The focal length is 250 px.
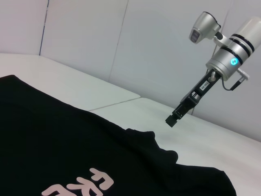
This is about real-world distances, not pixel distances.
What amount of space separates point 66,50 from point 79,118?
0.629m

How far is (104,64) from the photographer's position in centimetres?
108.4

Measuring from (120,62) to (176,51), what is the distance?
0.240m

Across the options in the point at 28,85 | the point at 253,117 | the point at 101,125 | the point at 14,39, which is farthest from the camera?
the point at 14,39

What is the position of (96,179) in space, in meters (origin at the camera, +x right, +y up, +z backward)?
(-0.050, -0.127, -0.395)

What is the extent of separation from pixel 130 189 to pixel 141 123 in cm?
31.8

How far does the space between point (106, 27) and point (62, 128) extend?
25.24 inches

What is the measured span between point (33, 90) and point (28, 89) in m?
0.013

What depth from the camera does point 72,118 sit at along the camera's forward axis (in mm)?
588

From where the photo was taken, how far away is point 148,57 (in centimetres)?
99.7

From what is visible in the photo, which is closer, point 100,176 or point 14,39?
point 100,176

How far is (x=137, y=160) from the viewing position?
486mm

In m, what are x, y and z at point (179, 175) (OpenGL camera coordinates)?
(0.097, -0.142, -0.472)

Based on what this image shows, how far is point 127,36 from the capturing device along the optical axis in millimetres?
1023

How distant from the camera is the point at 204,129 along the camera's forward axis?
81.2 centimetres

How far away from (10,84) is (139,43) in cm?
52.2

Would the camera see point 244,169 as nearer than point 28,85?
Yes

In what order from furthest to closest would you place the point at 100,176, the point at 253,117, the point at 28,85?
the point at 253,117 → the point at 28,85 → the point at 100,176

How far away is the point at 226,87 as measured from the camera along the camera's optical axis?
35.09 inches

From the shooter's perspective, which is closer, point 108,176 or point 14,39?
point 108,176

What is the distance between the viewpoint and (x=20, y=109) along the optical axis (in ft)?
1.856

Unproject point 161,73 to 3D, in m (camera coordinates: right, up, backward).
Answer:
(0.135, 0.103, -0.983)

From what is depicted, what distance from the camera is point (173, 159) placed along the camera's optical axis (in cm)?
52.7
